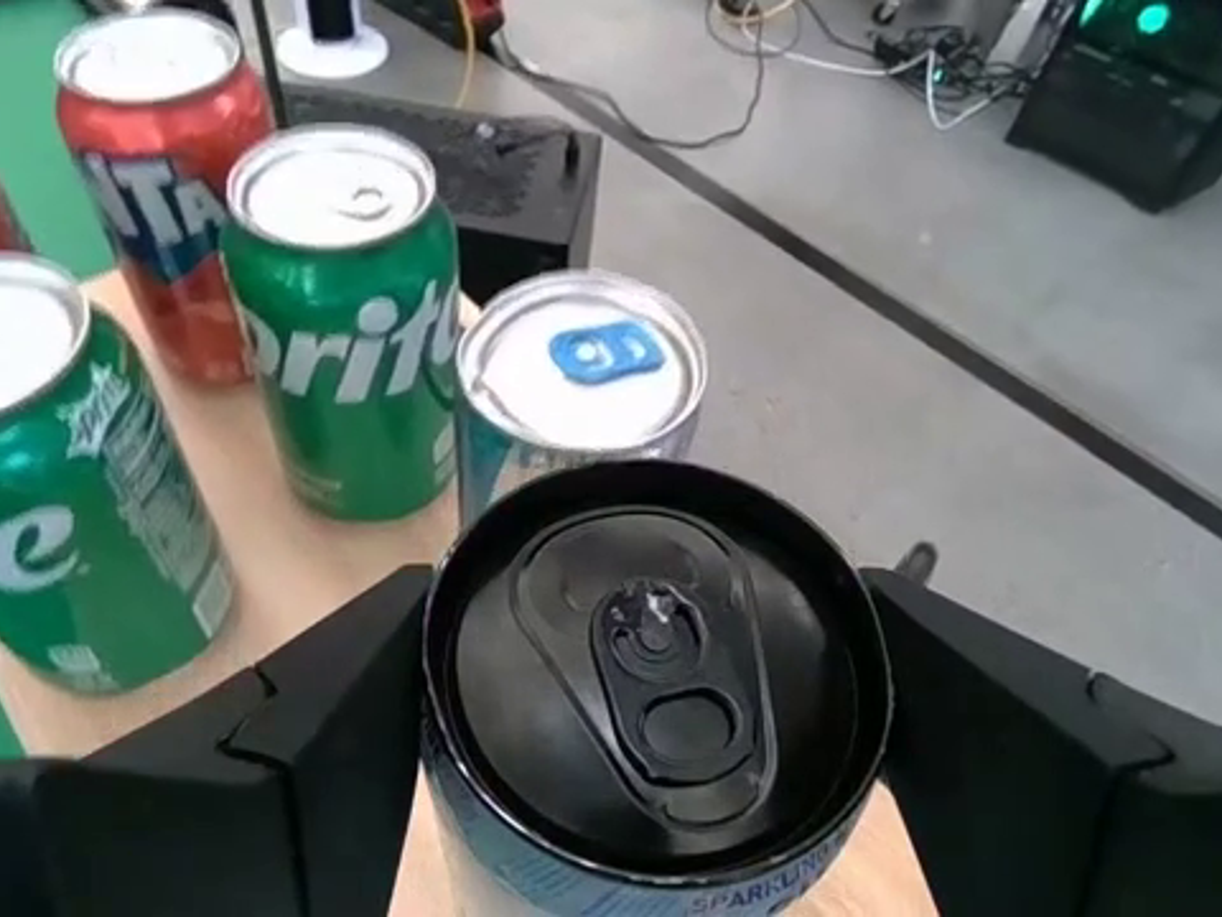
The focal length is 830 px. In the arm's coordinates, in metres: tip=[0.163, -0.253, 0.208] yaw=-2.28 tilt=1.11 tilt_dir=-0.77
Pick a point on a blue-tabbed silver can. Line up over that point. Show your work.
Blue-tabbed silver can: pixel (579, 383)
Going straight down, the gripper lands at: (649, 604)
Offset right in the image ≈ -0.007 m
Offset up in the image ≈ 0.065 m
Image right, in the arm's axes = (cos(yaw), sin(yaw)) = (cos(-2.28), sin(-2.28)) = (-0.651, -0.759)
Image up, in the arm's axes = (-sin(yaw), cos(yaw)) = (0.759, -0.651)
Move = offset right × image right + offset up × image up = -0.007 × (-0.651, -0.759) + 0.065 × (0.759, -0.651) = (0.054, -0.037) m
Target = tip + move = (0.163, -0.253) + (0.054, -0.037) = (0.217, -0.290) m
Length of the move = √(0.054² + (-0.037)²) = 0.065 m
Already lined up (within 0.02 m)? 0.065 ≥ 0.02, so no
